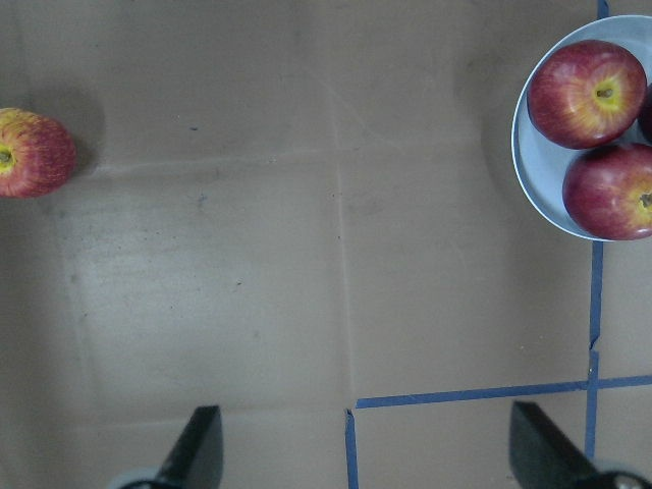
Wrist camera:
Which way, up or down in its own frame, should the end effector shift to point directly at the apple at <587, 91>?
Up.
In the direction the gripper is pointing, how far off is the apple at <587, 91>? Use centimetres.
Approximately 19.0 centimetres.
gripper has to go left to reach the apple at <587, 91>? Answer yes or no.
No.
